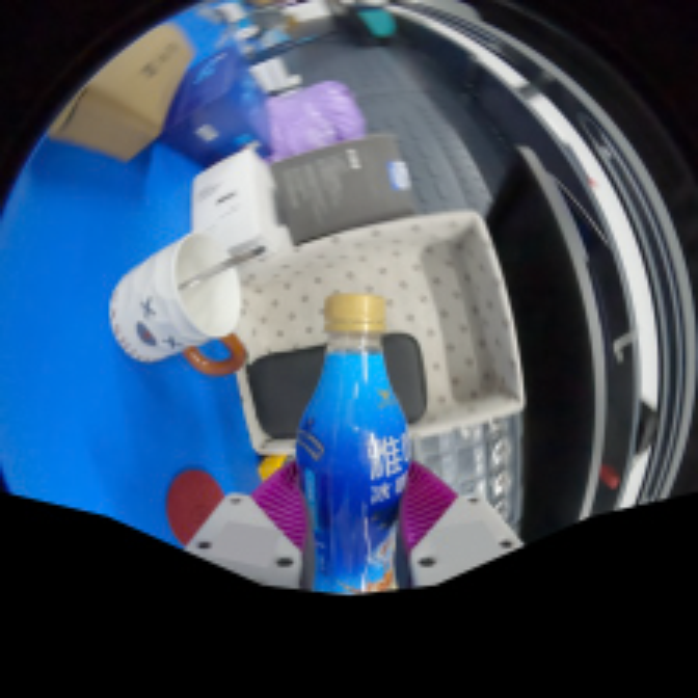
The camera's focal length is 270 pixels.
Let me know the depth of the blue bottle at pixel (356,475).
It's 9.6 centimetres away.
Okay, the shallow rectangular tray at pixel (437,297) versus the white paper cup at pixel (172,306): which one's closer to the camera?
The white paper cup is closest.
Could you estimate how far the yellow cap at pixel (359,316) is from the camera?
It's 10.6 centimetres away.
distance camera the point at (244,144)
Roughly 28.3 centimetres.
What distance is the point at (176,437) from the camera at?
Around 20.4 centimetres.
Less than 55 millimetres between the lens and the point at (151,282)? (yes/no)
No
